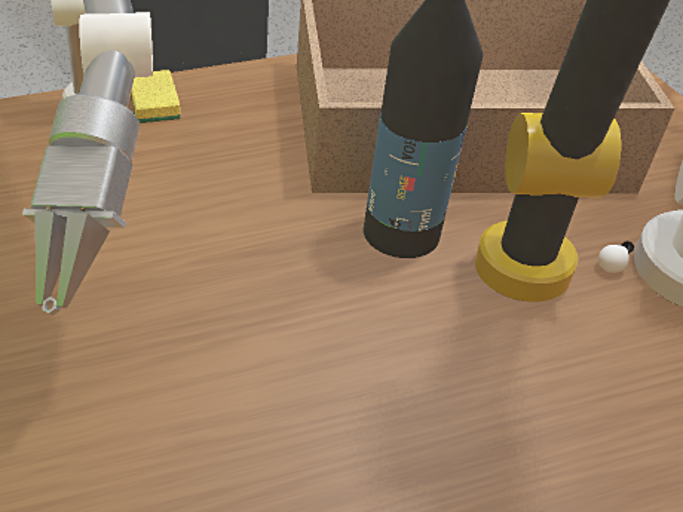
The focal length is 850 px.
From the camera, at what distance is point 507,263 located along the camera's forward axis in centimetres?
92.7

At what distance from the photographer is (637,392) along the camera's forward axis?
85.8 cm

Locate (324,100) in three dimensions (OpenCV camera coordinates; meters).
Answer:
(-0.021, -0.176, 0.978)

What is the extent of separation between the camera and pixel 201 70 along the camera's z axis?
123.8 cm

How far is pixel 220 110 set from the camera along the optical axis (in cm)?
116.4

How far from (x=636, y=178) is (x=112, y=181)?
0.669 m

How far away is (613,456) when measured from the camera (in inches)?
31.39

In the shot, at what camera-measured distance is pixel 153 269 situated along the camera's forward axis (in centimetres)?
91.9

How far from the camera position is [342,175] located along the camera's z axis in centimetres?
103.3

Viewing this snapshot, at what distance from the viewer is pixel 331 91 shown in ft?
3.993

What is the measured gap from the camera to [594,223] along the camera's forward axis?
41.30 inches

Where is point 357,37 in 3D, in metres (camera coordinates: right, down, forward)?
(0.019, -0.309, 1.234)

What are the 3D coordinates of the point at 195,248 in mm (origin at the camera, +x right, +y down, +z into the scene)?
(-165, -9, 950)
